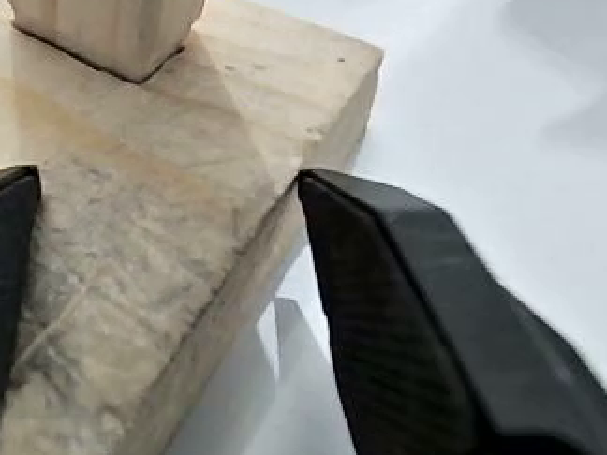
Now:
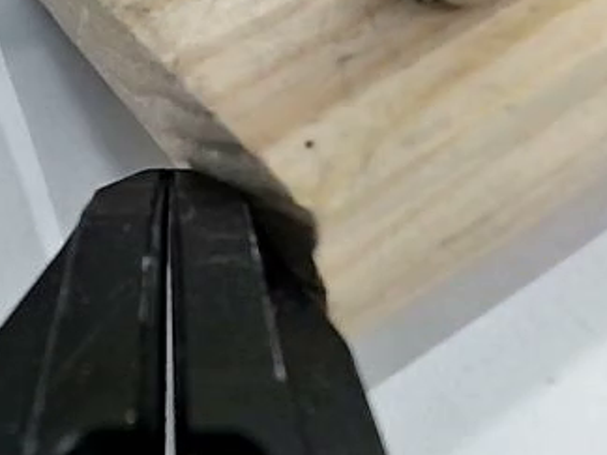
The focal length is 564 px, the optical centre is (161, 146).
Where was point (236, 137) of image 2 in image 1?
moved
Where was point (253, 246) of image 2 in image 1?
on the gripper
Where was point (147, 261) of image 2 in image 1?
on the gripper
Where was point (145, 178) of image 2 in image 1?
on the gripper
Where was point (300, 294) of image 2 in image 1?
on the gripper
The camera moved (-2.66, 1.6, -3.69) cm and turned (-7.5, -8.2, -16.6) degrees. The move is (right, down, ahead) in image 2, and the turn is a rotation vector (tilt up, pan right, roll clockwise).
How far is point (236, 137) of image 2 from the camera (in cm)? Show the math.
Match in image 1: it moved, so can't triangulate
Depth ≈ 7.4 cm
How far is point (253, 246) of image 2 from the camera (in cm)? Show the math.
Match in image 1: it moves with the camera, so can't triangulate
Depth ≈ 6.8 cm
